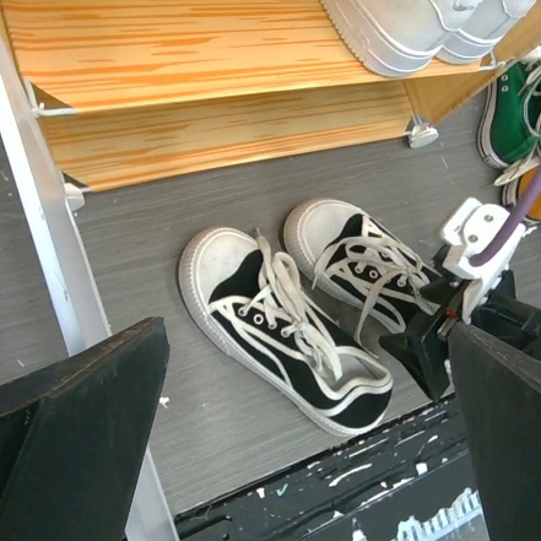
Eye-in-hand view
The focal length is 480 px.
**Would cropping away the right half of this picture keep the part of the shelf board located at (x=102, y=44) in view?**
Yes

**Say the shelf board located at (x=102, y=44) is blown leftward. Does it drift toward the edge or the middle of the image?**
The edge

